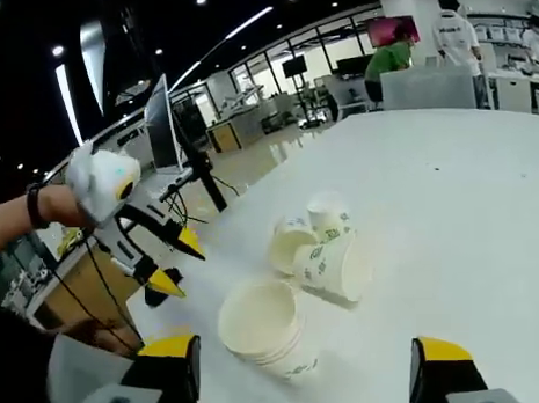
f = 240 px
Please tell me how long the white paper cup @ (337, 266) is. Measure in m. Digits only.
0.094
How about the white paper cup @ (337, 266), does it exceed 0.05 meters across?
yes
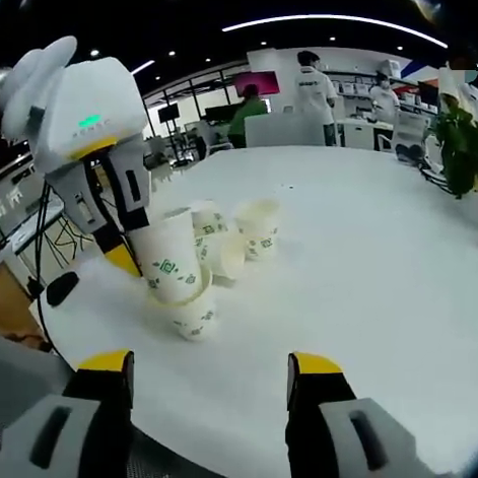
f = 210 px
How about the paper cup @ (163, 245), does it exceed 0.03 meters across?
yes
